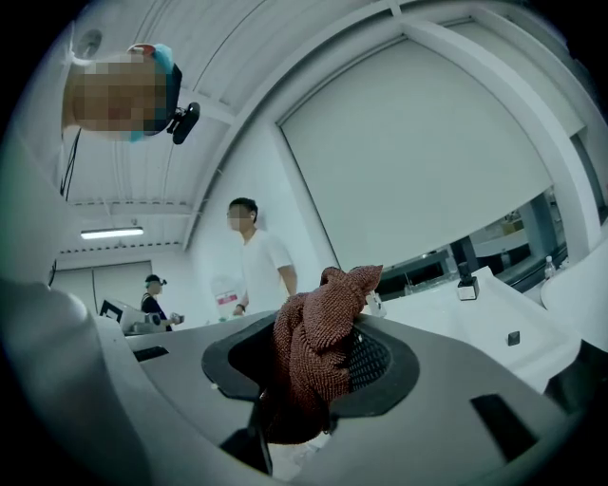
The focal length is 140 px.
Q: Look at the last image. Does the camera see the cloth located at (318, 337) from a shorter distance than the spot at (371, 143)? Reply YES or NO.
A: YES.
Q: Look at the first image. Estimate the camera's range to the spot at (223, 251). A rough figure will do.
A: Around 164 cm.
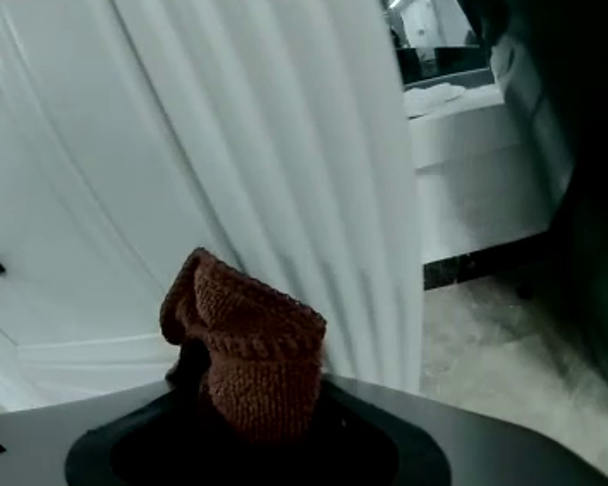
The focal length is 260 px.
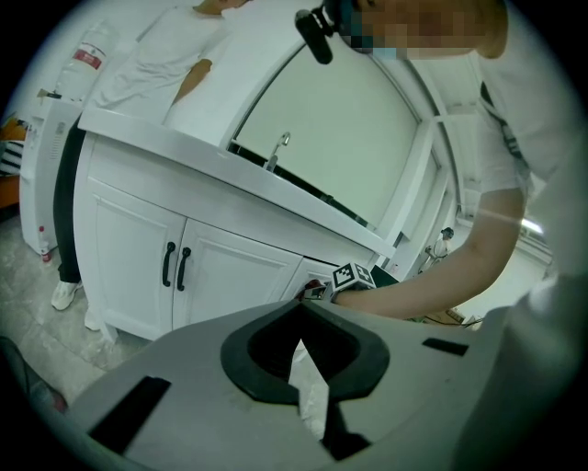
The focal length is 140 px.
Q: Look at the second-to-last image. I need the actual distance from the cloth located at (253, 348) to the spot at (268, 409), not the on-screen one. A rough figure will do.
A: Around 2 cm.
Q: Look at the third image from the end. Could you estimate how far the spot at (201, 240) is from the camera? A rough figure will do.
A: Around 221 cm.
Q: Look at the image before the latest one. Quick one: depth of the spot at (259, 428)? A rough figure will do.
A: Around 7 cm.
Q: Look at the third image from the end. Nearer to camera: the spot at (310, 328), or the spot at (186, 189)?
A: The spot at (310, 328).
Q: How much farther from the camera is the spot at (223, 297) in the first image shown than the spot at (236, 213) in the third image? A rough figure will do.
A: 90 cm.
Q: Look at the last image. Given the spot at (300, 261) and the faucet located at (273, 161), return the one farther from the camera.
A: The faucet located at (273, 161).
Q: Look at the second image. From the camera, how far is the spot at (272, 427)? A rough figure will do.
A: Around 7 cm.
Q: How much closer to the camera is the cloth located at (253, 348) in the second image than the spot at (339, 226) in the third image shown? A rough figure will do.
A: 26 cm.
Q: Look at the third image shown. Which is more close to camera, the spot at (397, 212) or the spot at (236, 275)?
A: The spot at (236, 275).
